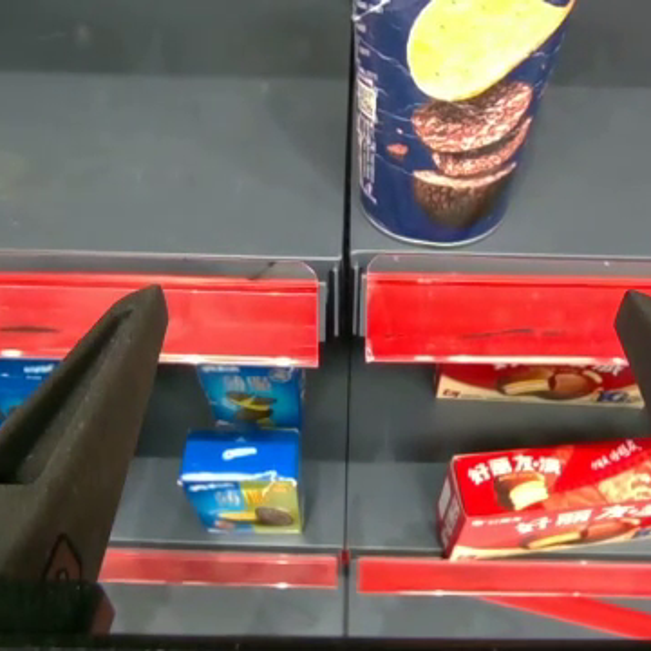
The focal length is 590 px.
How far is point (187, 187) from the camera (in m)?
0.280
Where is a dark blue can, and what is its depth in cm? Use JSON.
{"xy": [454, 55], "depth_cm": 19.6}
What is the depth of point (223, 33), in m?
0.368
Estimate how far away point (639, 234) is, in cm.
26.2
